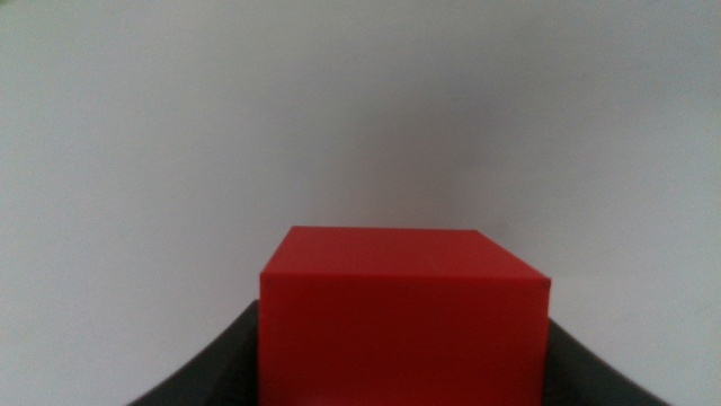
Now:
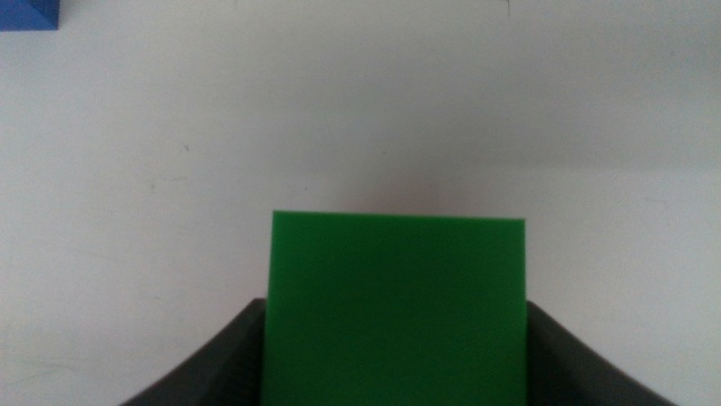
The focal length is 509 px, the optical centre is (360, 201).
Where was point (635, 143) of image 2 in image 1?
[342, 158]
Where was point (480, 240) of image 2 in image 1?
moved
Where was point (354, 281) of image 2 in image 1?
moved
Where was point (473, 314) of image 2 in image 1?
moved
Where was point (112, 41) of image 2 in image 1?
out of view
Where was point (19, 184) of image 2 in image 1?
out of view
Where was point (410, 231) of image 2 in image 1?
moved
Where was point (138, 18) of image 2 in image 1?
out of view
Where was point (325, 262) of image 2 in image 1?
moved
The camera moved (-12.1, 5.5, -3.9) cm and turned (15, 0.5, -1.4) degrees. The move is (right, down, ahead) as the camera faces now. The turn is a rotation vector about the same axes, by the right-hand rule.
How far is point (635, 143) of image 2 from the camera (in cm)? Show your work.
Match in image 1: (342, 158)
Lens distortion: small
Corrected for the turn = (342, 158) rotated by (-15, -0.5, 1.4) degrees = (337, 292)
Shift in x = 337 - 635 = -298 px
Pixels from centre = 337 - 360 = -23 px
Depth = (focal length × move right - pixels from centre × move ahead) / shift = (509 × (-12.1) - (-23) × (-3.9)) / (-298) = (-6158.9 - 89.7) / (-298) = -6248.6 / (-298) = 21.0 cm
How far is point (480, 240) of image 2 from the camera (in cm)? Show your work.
Match in image 1: it moved, so can't triangulate
Estimated depth ≈ 10.6 cm
